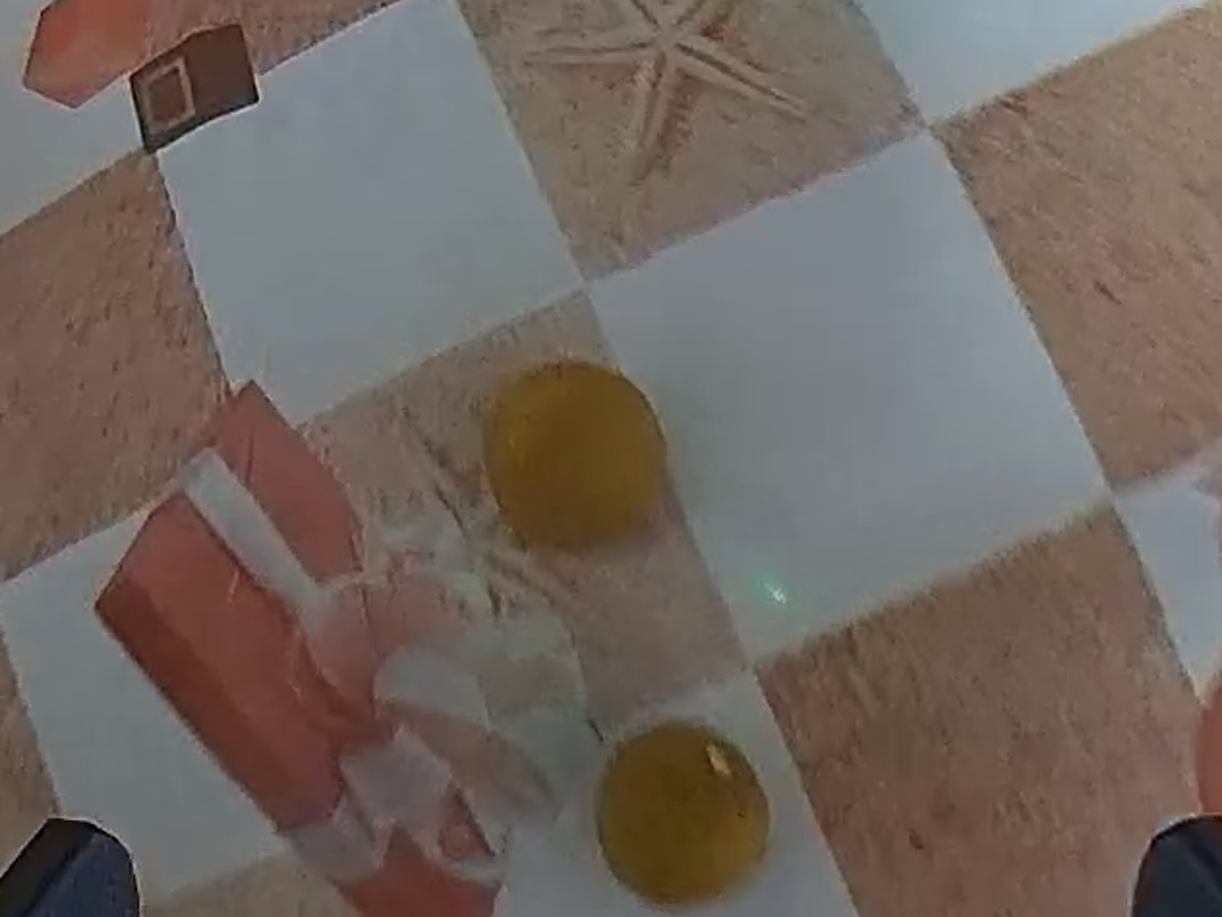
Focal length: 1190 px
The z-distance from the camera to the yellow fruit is 162 mm.
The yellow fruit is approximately 25 mm in width.
